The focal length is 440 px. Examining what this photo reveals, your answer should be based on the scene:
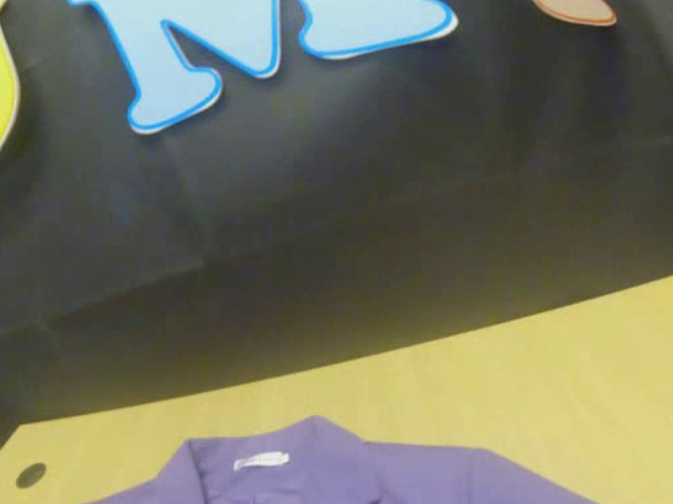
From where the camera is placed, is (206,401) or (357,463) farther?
(206,401)

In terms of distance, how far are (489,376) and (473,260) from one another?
0.138 meters

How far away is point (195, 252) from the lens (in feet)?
1.469

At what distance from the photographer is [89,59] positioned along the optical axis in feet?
1.276

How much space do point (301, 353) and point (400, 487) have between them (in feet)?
0.800

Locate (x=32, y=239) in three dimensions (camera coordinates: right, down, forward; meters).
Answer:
(-0.374, -0.040, 0.441)

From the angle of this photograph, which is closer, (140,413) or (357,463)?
(357,463)

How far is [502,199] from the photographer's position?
1.409 feet

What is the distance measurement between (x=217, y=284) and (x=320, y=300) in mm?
116

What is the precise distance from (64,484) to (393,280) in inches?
18.39

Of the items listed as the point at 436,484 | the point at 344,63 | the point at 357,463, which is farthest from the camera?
the point at 344,63

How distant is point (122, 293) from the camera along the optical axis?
461 millimetres

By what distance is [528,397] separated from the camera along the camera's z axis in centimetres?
34.5

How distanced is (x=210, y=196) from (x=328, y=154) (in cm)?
13.1

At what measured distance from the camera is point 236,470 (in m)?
0.329

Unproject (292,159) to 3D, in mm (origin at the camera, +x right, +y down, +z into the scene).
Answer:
(-39, -106, 419)

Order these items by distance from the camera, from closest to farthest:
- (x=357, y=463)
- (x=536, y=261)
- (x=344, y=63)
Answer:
1. (x=357, y=463)
2. (x=344, y=63)
3. (x=536, y=261)

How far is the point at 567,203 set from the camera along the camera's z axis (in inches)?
16.94

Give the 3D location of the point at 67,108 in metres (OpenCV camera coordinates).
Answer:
(-0.289, -0.214, 0.404)

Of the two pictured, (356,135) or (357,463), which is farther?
(356,135)

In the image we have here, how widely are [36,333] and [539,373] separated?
0.630m

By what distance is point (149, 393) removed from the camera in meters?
0.502

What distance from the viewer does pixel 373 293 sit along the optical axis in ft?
1.512
